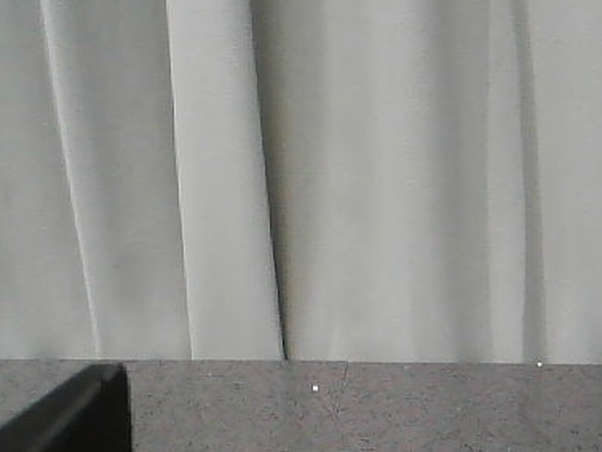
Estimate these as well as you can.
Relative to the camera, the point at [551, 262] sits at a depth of 0.743 meters.
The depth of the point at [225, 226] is 0.759 meters.
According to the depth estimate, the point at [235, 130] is 0.724 meters from the camera.
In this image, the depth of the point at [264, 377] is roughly 0.776 meters.
